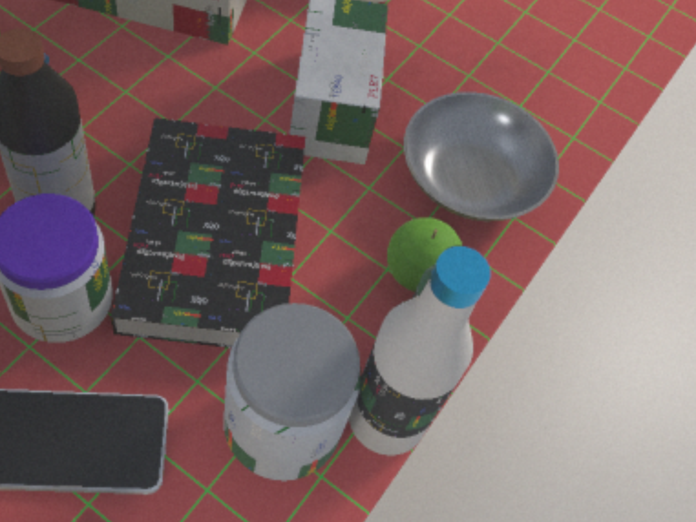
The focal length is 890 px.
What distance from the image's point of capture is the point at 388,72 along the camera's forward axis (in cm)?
86.3

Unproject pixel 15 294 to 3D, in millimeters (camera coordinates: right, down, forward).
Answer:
(-232, 24, 610)

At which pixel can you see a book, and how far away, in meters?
(209, 232), 0.709 meters

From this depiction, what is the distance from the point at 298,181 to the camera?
746 millimetres

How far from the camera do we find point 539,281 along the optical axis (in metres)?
1.703

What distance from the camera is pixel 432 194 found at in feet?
2.466

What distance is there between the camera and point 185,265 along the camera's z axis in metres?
0.691

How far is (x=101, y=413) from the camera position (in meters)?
0.646

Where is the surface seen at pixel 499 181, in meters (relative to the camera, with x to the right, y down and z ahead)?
(0.137, -0.072, 0.810)

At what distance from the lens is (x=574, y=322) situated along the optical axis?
65.76 inches

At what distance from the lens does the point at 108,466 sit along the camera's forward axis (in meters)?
0.628
